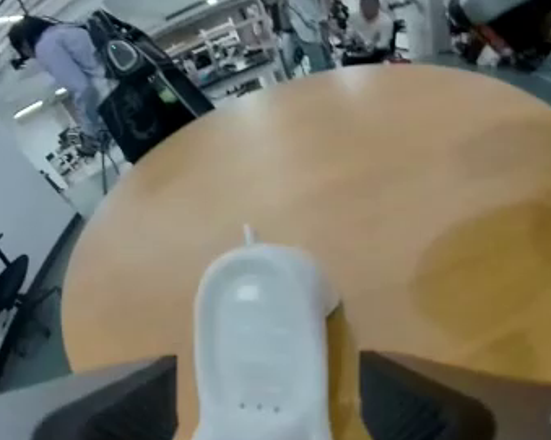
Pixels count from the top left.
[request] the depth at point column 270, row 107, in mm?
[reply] Its depth is about 579 millimetres.
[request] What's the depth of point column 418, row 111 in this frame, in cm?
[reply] 37 centimetres from the camera.
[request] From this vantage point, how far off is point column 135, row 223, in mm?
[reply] Its depth is about 371 millimetres.
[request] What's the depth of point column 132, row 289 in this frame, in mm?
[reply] I'd say 260 millimetres.
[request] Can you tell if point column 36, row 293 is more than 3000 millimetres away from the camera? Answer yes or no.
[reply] no
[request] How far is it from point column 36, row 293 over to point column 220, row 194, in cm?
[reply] roughly 233 centimetres
